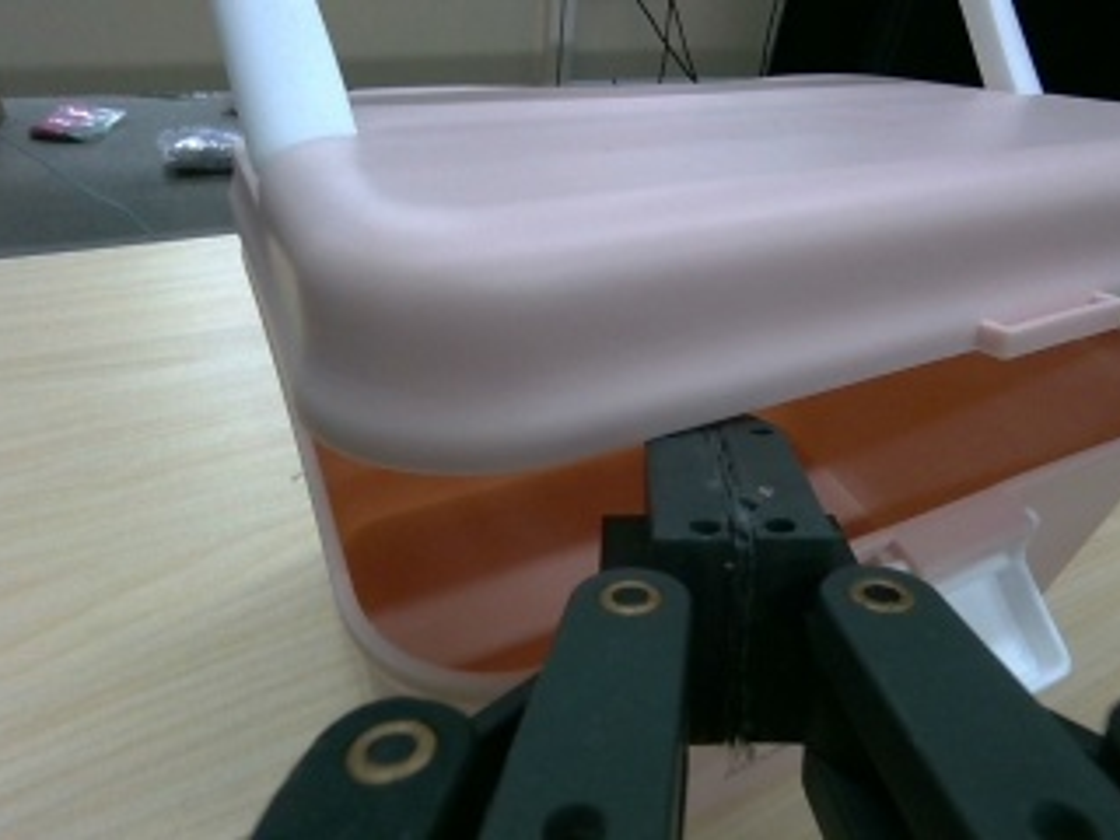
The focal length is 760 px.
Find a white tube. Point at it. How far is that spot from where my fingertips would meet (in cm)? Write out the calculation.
Where the fingertips would meet: at (710, 470), depth ≈ 11.4 cm
White tube: at (274, 33), depth ≈ 10.2 cm
Forward = object depth − fingertip depth = 10.2 − 11.4 = -1.2 cm
Right of the fingertips ≈ -6.0 cm
Down from the fingertips ≈ -6.0 cm
Distance = √(forward² + right² + down²) = √((-1.2)² + (-6.0)² + (-6.0)²) = 8.6 cm
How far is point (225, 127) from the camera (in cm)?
187.6
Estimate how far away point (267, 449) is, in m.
0.308
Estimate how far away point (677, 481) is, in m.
0.087
